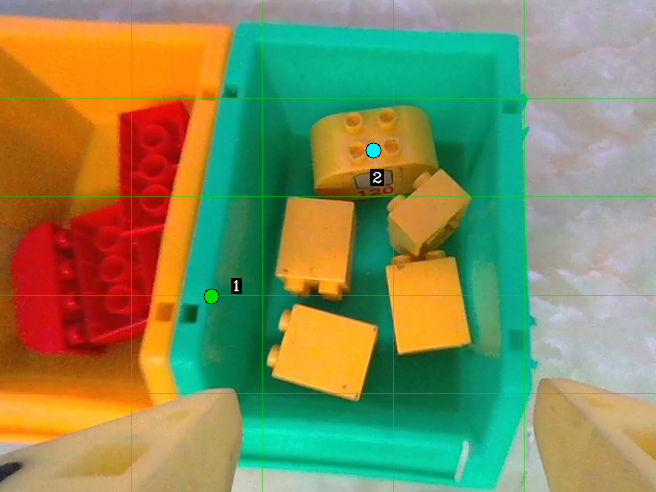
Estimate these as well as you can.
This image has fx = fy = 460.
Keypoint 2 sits 14.1 cm from the gripper's fingertips.
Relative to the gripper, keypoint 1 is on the left.
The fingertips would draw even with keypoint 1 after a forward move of 6.6 cm.
